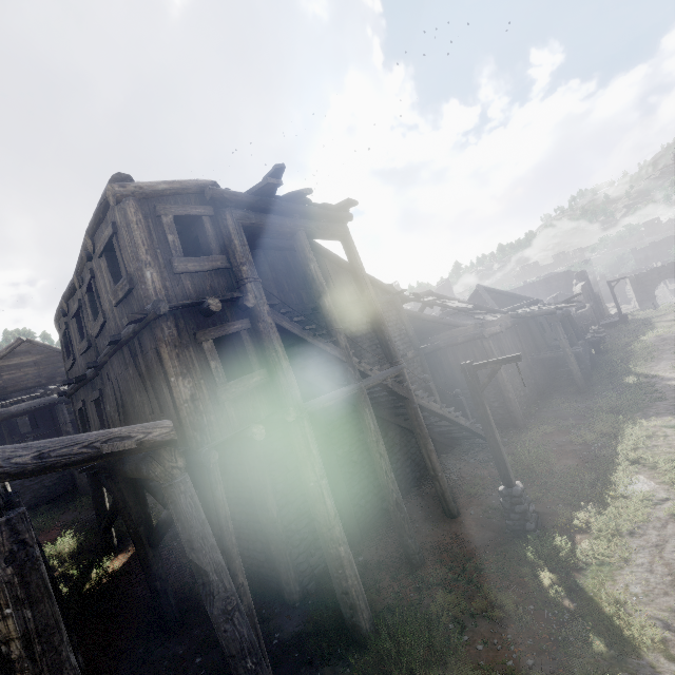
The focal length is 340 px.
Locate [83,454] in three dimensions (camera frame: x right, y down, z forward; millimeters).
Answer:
(-3508, 1612, 4668)

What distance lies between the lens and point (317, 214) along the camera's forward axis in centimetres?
1036

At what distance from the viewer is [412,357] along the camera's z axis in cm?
1589

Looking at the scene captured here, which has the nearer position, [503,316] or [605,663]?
[605,663]

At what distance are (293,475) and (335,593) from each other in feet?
9.71

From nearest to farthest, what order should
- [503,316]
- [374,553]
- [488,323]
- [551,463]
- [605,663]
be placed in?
[605,663], [374,553], [551,463], [488,323], [503,316]

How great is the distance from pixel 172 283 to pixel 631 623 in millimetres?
10282

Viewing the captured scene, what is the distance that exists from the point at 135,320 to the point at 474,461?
13553 millimetres

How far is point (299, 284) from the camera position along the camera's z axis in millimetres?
12258

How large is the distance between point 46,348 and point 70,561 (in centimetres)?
1298

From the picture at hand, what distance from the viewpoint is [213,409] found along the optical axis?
21.7ft

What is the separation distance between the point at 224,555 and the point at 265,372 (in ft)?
11.5

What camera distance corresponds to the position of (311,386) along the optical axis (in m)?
11.2

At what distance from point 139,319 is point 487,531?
10515mm

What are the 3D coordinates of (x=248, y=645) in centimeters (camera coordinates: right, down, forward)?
(-139, 480, 525)

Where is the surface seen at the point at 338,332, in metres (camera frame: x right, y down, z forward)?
(0.01, -0.13, 9.57)

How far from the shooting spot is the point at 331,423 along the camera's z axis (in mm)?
11305

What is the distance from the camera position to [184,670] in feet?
24.1

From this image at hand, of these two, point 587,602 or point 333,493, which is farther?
point 333,493

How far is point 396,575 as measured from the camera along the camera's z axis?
878 cm

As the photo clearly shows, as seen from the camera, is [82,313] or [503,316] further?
[503,316]

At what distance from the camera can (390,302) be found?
1628 cm

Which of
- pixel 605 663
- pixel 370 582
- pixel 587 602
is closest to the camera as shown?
pixel 605 663
